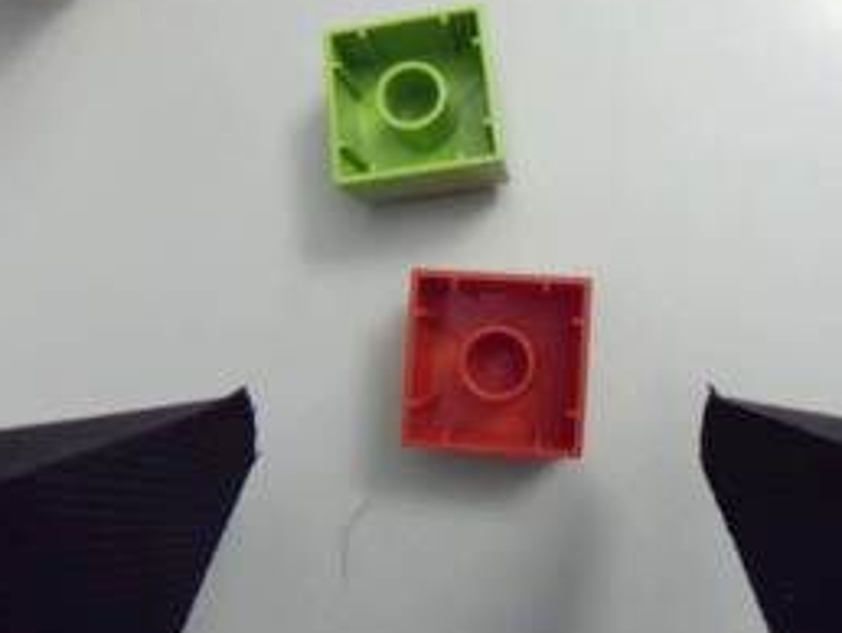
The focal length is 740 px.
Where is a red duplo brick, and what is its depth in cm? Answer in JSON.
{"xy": [494, 324], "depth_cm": 13.7}
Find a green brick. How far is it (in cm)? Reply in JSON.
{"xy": [409, 66], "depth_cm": 13.6}
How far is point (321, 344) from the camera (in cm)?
15.2
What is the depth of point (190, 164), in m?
0.162
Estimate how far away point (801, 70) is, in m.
0.150
